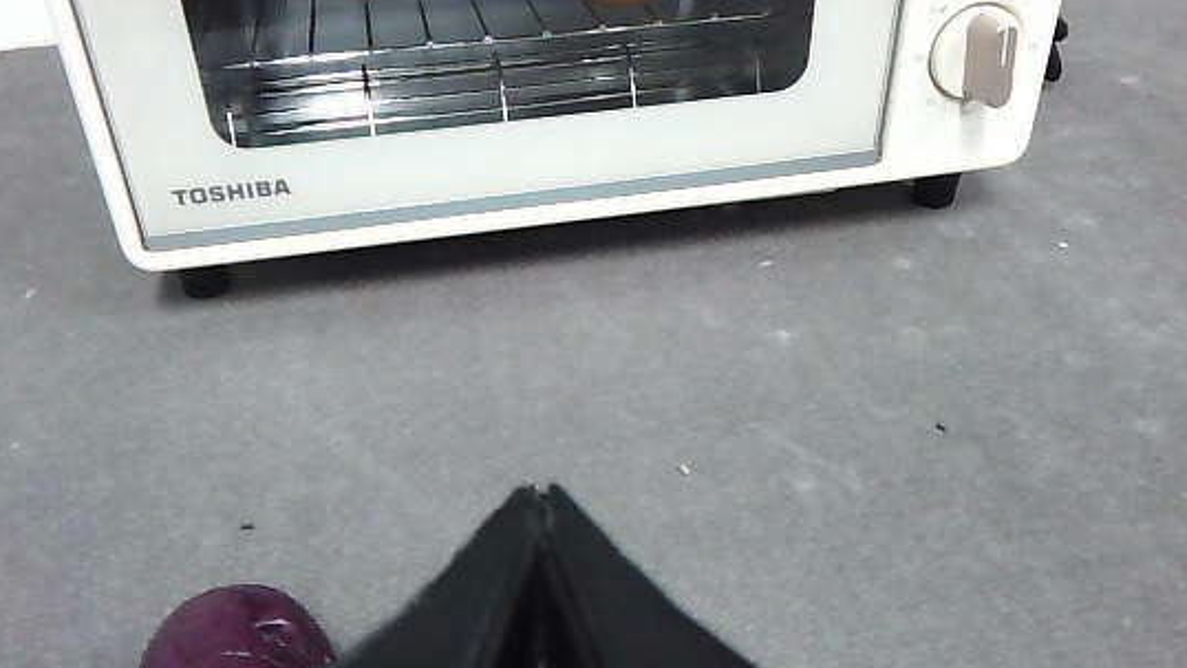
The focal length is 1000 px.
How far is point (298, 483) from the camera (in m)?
0.314
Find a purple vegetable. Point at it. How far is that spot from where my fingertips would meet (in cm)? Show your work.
Where the fingertips would meet: pixel (545, 557), depth: about 12.3 cm
Purple vegetable: pixel (239, 647), depth: about 21.1 cm
Ahead = object depth - fingertip depth = 21.1 - 12.3 = 8.8 cm
Right of the fingertips: about -6.4 cm
Down from the fingertips: about 4.0 cm
Distance = sqrt(ahead^2 + right^2 + down^2) = sqrt(8.8^2 + (-6.4)^2 + 4.0^2) = 11.6 cm
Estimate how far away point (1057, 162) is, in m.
0.480
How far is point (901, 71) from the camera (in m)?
0.387
